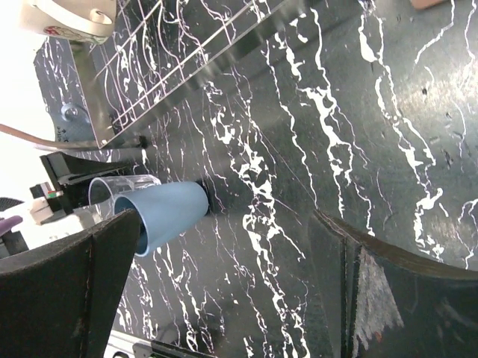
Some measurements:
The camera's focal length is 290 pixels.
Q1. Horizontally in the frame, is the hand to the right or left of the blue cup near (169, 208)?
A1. right

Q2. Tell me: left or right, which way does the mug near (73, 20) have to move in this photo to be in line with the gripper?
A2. right

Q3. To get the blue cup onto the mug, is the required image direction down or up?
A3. up

